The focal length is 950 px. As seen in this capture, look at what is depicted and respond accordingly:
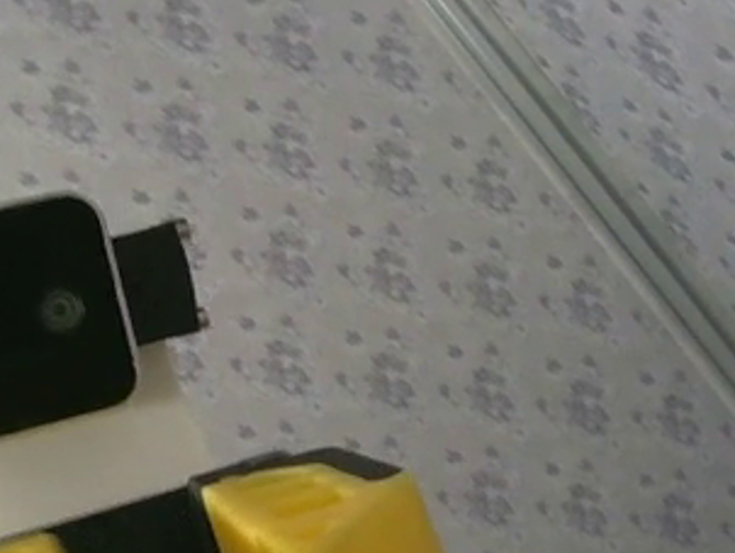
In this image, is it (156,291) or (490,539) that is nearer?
(156,291)

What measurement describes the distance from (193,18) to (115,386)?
64.5 centimetres

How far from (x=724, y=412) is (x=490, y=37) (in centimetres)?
38.0

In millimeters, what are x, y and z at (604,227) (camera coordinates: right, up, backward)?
(199, 39, -829)

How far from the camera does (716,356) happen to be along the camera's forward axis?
83.2 centimetres

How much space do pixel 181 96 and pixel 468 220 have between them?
0.839 feet

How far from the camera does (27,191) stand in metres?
0.732

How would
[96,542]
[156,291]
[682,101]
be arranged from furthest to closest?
1. [682,101]
2. [156,291]
3. [96,542]

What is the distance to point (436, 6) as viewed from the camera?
81.4 cm

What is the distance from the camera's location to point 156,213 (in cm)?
75.4

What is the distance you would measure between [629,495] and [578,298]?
175mm

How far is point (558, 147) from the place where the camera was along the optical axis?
0.817 m

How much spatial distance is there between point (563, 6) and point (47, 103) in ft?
1.301

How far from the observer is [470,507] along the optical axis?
78.5 cm

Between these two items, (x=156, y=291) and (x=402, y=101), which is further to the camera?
(x=402, y=101)

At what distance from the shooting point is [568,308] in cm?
82.5

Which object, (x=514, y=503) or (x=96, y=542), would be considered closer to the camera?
(x=96, y=542)

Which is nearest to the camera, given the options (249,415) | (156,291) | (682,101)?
(156,291)

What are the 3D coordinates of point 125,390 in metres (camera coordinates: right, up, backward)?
(-0.047, -0.022, -0.182)

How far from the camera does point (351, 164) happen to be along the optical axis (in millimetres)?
796

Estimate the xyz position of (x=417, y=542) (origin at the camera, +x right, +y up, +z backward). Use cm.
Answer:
(0.6, -3.4, -12.0)

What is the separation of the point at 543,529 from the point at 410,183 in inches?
12.25

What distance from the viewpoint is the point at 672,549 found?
2.702 feet
